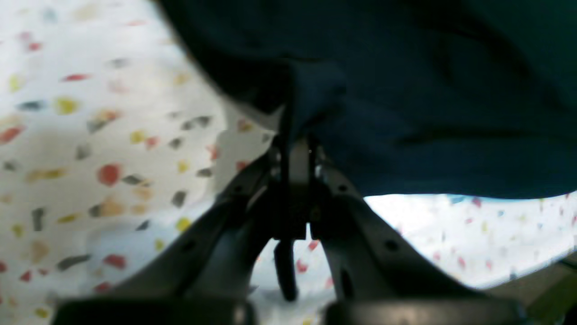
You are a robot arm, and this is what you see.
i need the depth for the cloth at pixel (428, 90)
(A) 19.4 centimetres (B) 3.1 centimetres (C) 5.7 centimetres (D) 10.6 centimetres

(A) 19.4 centimetres

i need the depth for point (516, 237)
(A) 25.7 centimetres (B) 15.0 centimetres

(A) 25.7 centimetres

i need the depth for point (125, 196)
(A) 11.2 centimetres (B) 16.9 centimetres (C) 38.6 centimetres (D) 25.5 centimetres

(B) 16.9 centimetres

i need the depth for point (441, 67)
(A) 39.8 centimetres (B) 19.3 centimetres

(B) 19.3 centimetres

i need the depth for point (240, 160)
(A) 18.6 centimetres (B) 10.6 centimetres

(A) 18.6 centimetres

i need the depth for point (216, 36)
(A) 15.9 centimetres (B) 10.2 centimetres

(A) 15.9 centimetres

